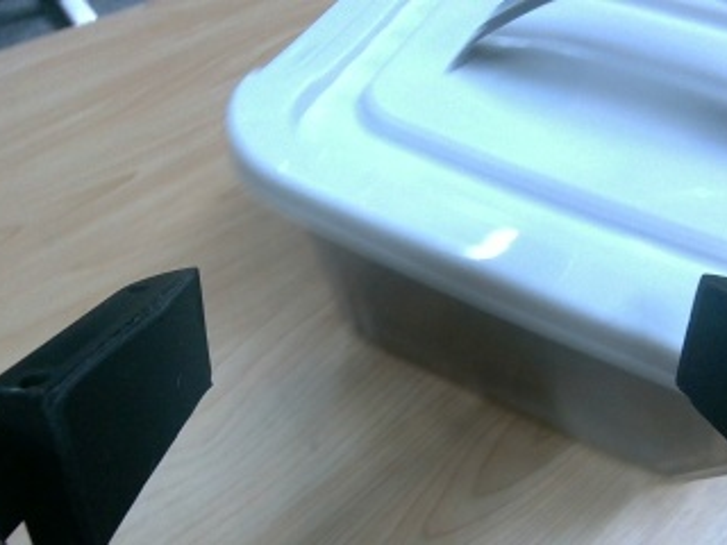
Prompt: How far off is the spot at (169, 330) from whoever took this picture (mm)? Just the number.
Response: 77

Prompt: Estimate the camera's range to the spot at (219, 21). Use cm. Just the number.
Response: 42.8

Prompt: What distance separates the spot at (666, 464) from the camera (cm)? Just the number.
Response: 20.5

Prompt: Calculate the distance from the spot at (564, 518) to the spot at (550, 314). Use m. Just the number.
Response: 0.124

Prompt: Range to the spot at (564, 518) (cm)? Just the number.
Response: 20.2

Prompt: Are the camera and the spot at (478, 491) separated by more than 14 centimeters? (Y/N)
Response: Y

